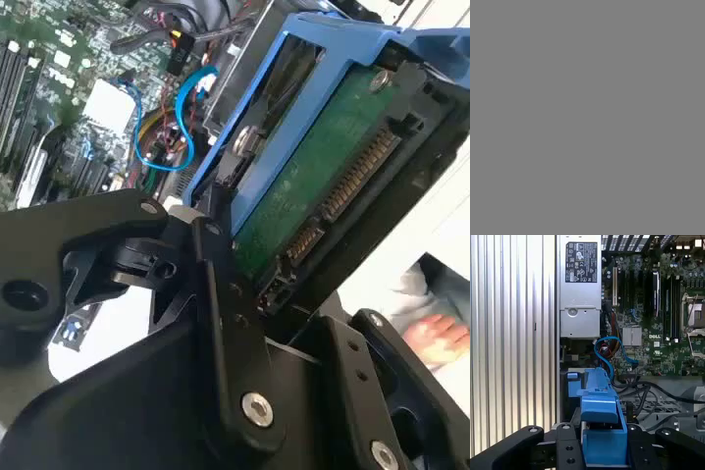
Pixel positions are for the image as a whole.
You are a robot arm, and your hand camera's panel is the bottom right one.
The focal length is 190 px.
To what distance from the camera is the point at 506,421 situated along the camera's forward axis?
466mm

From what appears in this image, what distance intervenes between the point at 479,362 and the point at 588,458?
0.449m

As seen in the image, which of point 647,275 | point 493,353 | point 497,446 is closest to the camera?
point 497,446

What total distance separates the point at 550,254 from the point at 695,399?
45.4 cm

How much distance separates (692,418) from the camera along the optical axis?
385mm

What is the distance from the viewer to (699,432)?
15.13 inches

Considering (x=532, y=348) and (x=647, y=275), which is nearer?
(x=647, y=275)

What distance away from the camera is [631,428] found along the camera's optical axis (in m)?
0.118

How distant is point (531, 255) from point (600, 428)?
1.554 feet

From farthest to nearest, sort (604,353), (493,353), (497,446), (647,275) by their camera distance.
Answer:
(493,353), (647,275), (604,353), (497,446)

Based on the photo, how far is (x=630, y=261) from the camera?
0.450 m

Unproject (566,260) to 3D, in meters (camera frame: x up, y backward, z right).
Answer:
(0.143, -0.302, -0.033)

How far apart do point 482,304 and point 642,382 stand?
42.9 centimetres

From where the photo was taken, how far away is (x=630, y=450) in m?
0.095

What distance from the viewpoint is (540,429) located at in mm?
110

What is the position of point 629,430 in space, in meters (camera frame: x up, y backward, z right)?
(-0.046, -0.115, 0.025)

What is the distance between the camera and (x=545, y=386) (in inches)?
18.52

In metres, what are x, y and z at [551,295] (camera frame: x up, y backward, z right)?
(0.137, -0.469, -0.089)

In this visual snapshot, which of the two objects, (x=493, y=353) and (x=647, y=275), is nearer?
(x=647, y=275)

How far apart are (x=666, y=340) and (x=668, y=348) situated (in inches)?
1.06

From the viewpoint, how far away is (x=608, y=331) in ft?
1.413

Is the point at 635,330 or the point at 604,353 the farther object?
the point at 635,330

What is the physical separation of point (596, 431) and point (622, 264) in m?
0.427
